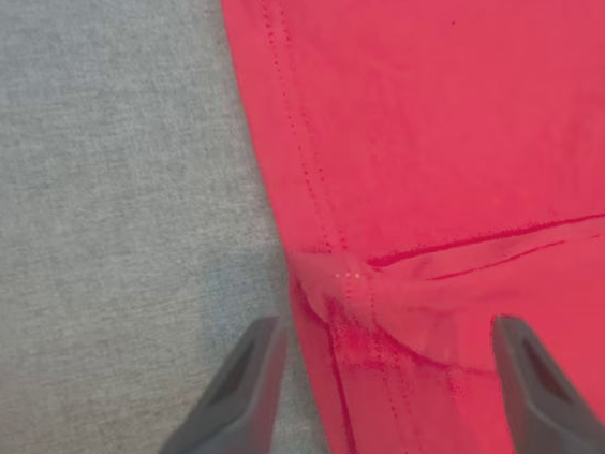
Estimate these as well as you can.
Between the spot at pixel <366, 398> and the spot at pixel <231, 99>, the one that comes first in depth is the spot at pixel <366, 398>.
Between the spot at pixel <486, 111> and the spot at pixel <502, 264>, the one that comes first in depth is the spot at pixel <502, 264>.
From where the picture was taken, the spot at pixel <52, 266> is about 14.9 cm away.
